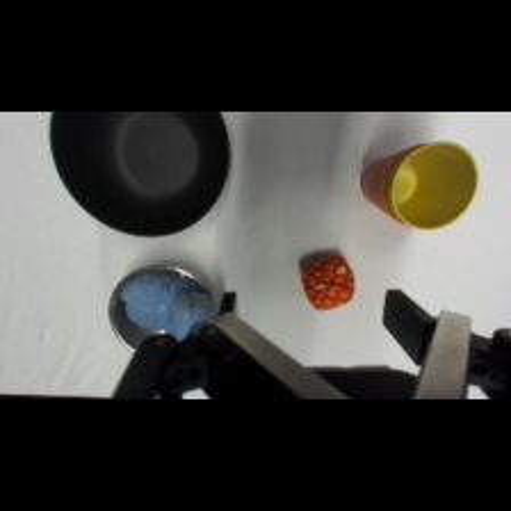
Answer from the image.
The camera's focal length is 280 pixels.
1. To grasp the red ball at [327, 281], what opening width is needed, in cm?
It's about 6.3 centimeters across.
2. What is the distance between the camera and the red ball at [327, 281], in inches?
12.7 inches or so.
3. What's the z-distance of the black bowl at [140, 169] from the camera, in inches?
That's 13.1 inches.
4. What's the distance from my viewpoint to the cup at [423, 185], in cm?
31.4 centimeters or so.
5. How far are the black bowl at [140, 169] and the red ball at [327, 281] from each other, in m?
Estimated: 0.261 meters.
